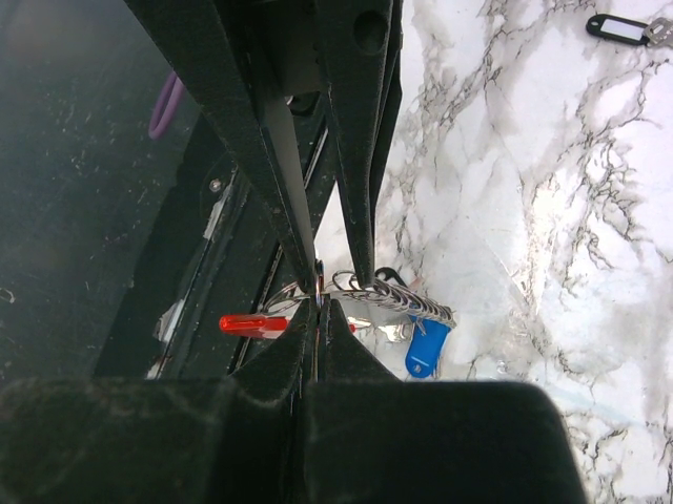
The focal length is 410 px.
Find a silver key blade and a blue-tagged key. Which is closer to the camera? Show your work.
Silver key blade: at (653, 30), depth ≈ 31.8 cm
Blue-tagged key: at (422, 361), depth ≈ 28.6 cm
Comparison: 28.6 < 31.8
Answer: blue-tagged key
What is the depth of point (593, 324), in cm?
28.1
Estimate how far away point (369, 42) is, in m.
0.10
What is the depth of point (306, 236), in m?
0.14
